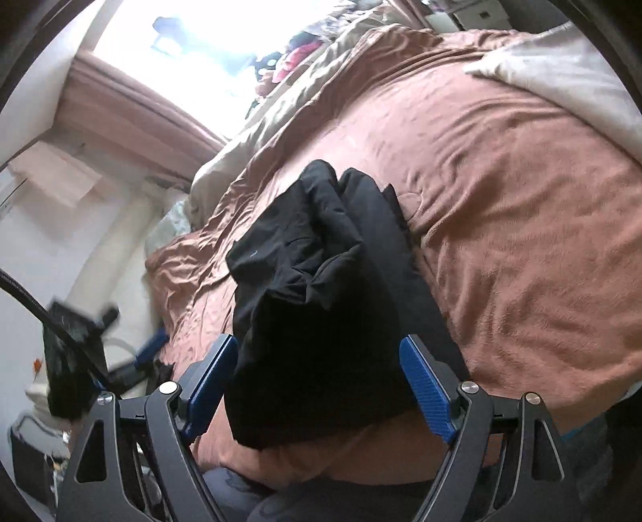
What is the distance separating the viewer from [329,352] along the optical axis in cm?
17.7

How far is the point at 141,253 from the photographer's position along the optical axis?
1.432 m

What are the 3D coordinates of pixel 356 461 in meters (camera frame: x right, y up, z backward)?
(0.033, -0.158, -0.175)

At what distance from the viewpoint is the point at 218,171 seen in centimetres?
126.1

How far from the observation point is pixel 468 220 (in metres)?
0.204

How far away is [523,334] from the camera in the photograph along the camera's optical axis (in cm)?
13.2

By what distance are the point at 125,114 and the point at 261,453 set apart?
2.158m

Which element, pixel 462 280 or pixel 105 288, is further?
pixel 105 288

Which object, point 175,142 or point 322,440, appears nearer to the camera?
point 322,440

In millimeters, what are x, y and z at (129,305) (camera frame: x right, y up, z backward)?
(-1016, -175, -1127)

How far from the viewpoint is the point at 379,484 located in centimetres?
15.0

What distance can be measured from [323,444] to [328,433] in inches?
0.70

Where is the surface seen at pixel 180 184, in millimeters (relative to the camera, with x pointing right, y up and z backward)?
(-1024, 662, -1681)

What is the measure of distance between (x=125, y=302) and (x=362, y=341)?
4.713 ft

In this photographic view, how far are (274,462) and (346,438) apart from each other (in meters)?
0.121

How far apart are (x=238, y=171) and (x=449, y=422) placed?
1.381m

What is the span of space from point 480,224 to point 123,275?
1.653 metres

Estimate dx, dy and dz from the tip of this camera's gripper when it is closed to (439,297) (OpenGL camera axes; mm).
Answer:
(101, 16, -73)

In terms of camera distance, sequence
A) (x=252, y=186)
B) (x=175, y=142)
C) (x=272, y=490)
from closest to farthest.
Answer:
(x=272, y=490)
(x=252, y=186)
(x=175, y=142)

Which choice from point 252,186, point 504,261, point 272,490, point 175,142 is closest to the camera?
point 504,261

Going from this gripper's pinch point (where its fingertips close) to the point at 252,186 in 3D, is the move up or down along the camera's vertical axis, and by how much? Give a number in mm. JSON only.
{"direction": "up", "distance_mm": 391}

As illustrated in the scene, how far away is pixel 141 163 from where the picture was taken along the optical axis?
1508 millimetres

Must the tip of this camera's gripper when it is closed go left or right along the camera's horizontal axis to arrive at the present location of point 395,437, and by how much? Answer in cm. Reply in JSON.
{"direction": "right", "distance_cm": 5.9}

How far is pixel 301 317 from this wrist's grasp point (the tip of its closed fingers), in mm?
36

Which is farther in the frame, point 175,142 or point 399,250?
point 175,142

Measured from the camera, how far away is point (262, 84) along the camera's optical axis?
170.8 cm

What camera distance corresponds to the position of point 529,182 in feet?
0.522
